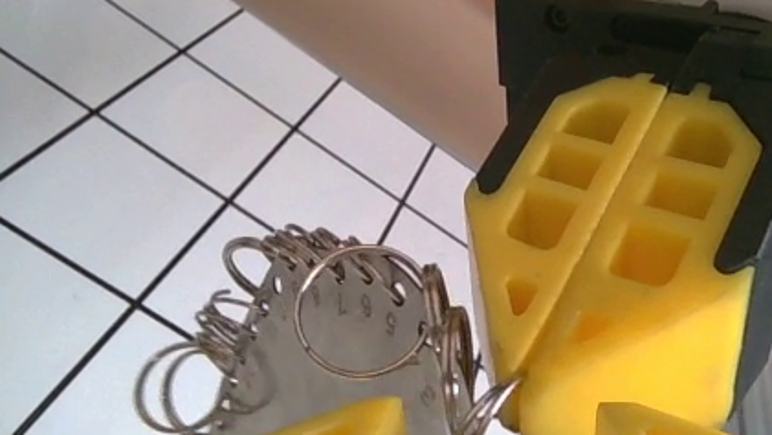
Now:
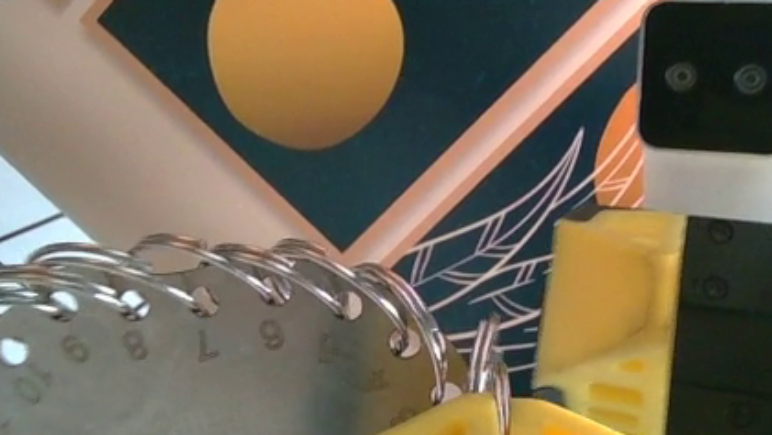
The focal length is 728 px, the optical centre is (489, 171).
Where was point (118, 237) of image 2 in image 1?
[298, 25]
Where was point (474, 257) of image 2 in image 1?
out of view
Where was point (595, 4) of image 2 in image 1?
out of view
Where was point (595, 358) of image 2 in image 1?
moved
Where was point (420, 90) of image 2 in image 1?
out of view
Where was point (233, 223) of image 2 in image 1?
out of view
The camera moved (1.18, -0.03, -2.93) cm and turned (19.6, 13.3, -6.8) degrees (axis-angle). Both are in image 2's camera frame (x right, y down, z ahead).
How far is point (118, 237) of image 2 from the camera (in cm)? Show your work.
In image 1: (298, 25)
Lens distortion: small
Corrected for the turn = (298, 25) rotated by (-19.6, -13.3, 6.8) degrees = (111, 241)
Shift in x = 111 - 118 = -7 px, too small to triangulate
Depth ≈ 68.4 cm
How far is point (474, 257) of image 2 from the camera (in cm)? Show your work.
In image 1: out of view, so can't triangulate
Depth ≈ 68.8 cm
